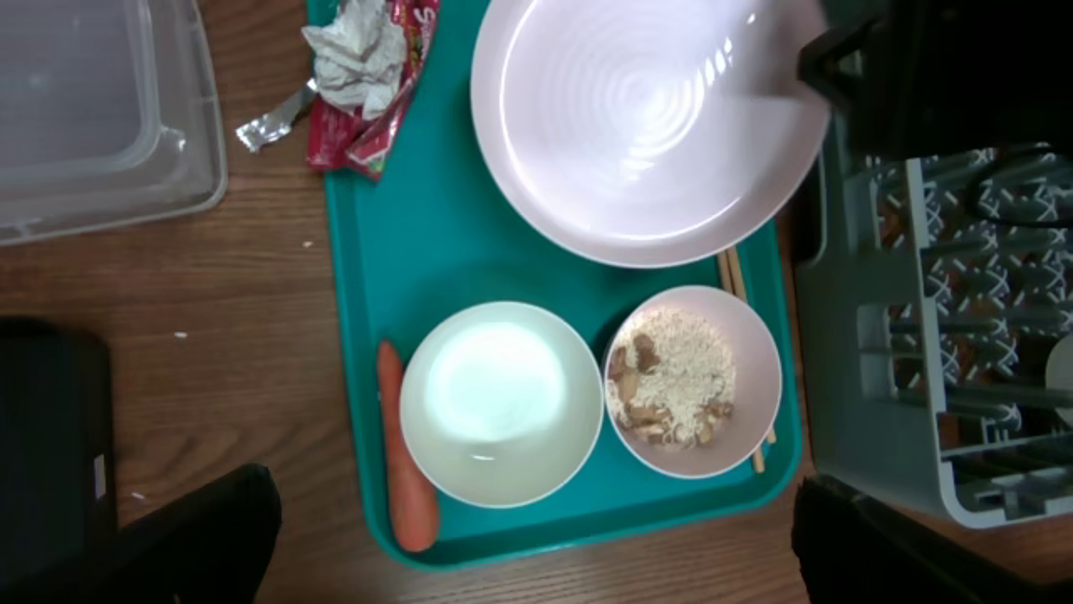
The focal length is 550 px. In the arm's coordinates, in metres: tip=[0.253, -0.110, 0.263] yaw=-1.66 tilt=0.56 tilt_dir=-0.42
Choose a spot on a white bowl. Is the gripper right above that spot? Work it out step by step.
White bowl: pixel (500, 383)
Where the gripper would land: (456, 382)
Gap right in the picture ≈ 0.029 m
Gap up in the picture ≈ 0.000 m
Picture right, in the arm's axes = (cos(yaw), sin(yaw)) = (cos(-1.66), sin(-1.66)) = (-0.089, -0.996)
Picture up, in the arm's axes = (-sin(yaw), cos(yaw)) = (0.996, -0.089)
Move = gap right × picture right + gap up × picture up = 0.029 × (-0.089, -0.996) + 0.000 × (0.996, -0.089) = (-0.003, -0.029) m
New position = tip + move = (0.253, -0.110) + (-0.003, -0.029) = (0.250, -0.139) m
Distance to move = √((-0.003)² + (-0.029)²) = 0.029 m
Lined up (within 0.02 m)? 0.029 ≥ 0.02, so no
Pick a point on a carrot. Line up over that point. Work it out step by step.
Carrot: pixel (411, 492)
Where the gripper would land: (456, 382)
Gap right in the picture ≈ -0.026 m
Gap up in the picture ≈ -0.065 m
Picture right, in the arm's axes = (cos(yaw), sin(yaw)) = (cos(-1.66), sin(-1.66)) = (-0.089, -0.996)
Picture up, in the arm's axes = (-sin(yaw), cos(yaw)) = (0.996, -0.089)
Move = gap right × picture right + gap up × picture up = -0.026 × (-0.089, -0.996) + (-0.065) × (0.996, -0.089) = (-0.062, 0.032) m
New position = tip + move = (0.253, -0.110) + (-0.062, 0.032) = (0.191, -0.078) m
Distance to move = √((-0.062)² + 0.032²) = 0.070 m
Lined up already (within 0.02 m)? 0.070 ≥ 0.02, so no
